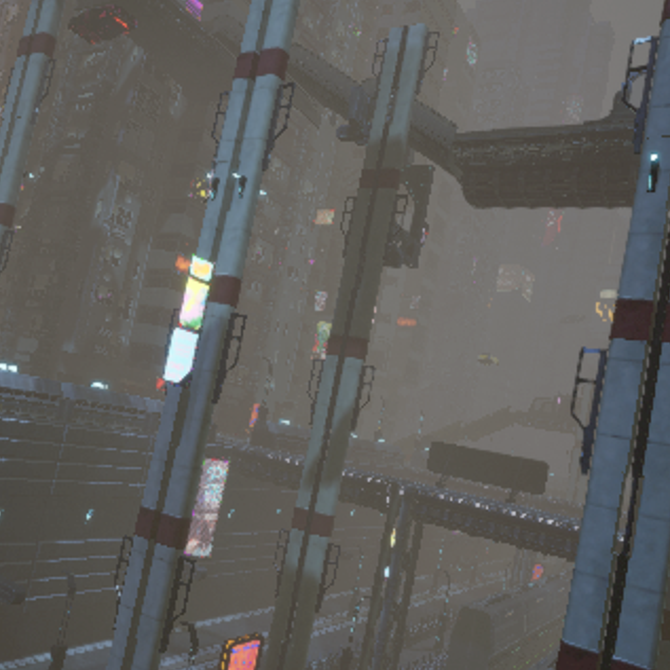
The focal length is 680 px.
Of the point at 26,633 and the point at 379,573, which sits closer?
the point at 26,633

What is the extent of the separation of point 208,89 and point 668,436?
4471 cm

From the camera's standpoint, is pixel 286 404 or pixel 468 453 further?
pixel 286 404

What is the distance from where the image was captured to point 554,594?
2304 inches

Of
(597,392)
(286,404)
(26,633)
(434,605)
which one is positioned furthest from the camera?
(286,404)

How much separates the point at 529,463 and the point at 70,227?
115 feet

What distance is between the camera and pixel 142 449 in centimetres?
3903

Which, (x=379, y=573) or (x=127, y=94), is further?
(x=127, y=94)

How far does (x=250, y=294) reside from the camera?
65.9 meters

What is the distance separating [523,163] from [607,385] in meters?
19.4

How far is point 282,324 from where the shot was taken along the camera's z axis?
70646mm

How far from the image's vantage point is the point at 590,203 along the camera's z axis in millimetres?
34392

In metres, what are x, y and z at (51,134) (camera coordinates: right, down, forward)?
(-21.35, -14.96, 51.89)

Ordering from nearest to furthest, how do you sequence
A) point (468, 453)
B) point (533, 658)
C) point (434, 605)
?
point (468, 453) → point (533, 658) → point (434, 605)

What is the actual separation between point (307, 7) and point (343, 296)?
1816 inches

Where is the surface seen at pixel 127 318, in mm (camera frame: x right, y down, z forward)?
(-16354, -1162, 53556)

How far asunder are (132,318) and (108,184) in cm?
1044

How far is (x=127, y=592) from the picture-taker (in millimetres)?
24316

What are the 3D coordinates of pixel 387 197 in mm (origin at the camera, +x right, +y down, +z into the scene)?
(2737, -6958, 35349)

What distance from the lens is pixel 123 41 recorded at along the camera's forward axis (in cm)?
5107

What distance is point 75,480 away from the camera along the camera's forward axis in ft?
116

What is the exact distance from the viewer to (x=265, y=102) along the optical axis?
2619 cm

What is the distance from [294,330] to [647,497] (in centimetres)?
5749
